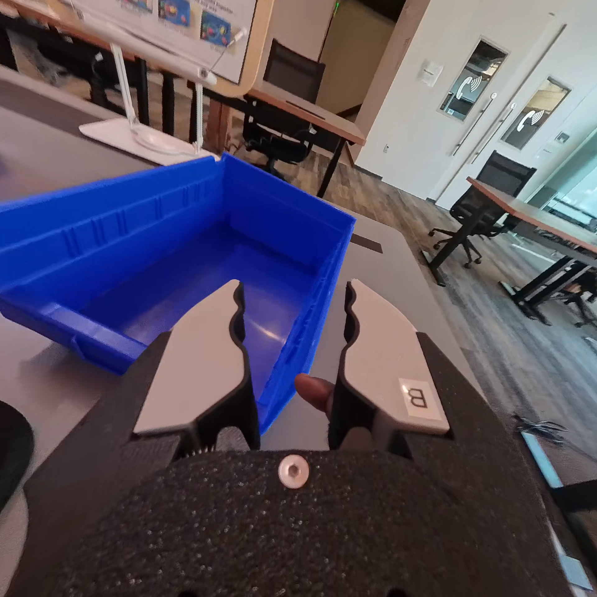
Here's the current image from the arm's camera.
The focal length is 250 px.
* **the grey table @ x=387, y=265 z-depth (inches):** 20.8
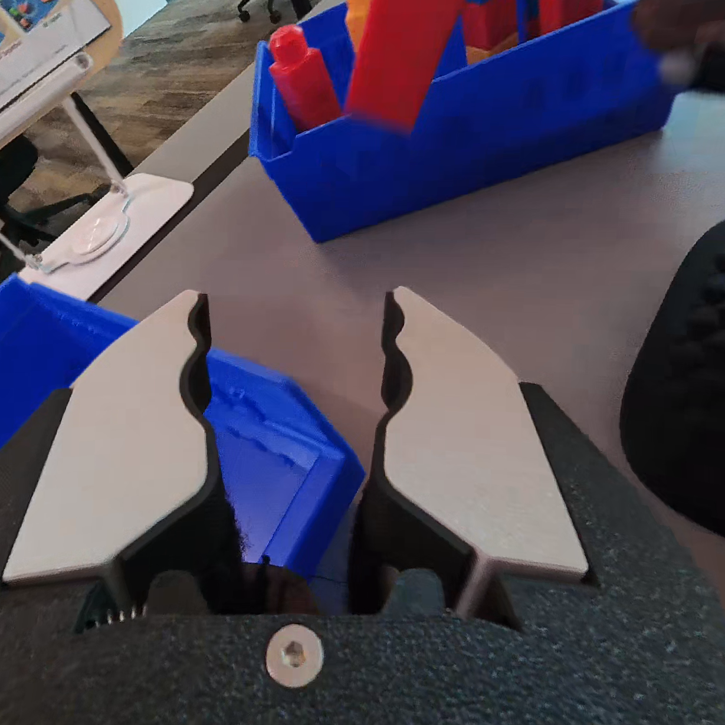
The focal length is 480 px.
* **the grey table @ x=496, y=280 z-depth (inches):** 12.8
